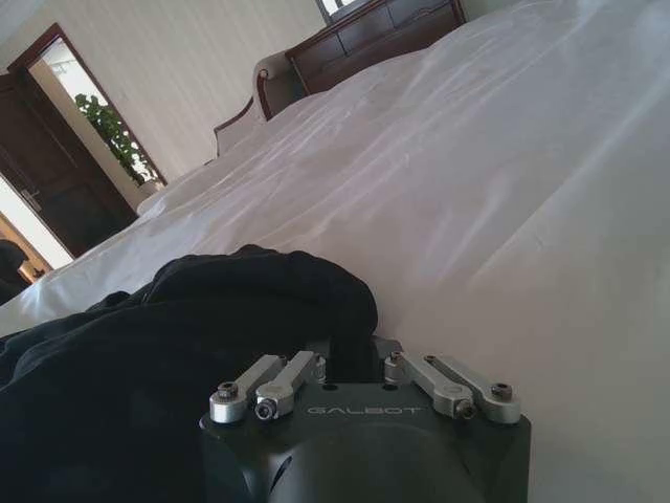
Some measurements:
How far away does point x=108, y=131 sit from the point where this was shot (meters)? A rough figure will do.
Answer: 5.30 m
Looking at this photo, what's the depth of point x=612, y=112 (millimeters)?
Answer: 278 mm
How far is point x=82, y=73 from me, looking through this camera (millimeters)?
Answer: 4133 mm
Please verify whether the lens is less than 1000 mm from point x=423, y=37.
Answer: No
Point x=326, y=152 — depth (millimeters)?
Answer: 539 mm
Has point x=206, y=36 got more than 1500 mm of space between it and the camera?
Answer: Yes
